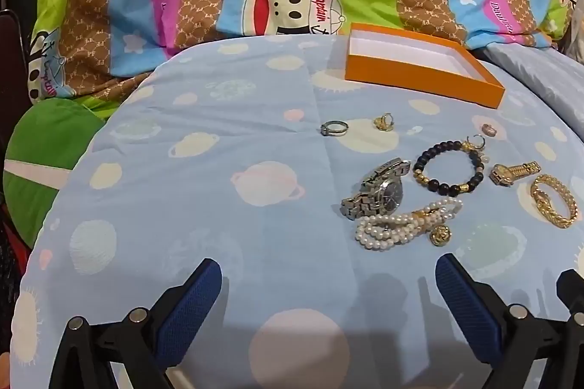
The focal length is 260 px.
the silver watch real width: 0.029m
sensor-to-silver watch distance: 0.154m
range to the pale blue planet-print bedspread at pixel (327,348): 0.105m
